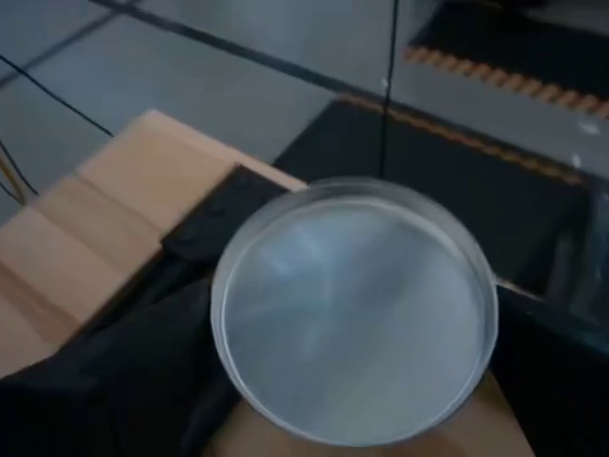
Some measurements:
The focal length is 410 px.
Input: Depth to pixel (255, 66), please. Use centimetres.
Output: 176.4 centimetres or so.
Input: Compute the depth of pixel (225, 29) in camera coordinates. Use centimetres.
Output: Estimated at 196.5 centimetres.
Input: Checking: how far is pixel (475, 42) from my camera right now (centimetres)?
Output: About 167.8 centimetres from the camera.
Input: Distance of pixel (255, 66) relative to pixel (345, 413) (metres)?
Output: 1.842 metres or so.
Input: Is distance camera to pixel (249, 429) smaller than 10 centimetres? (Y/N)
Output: N.
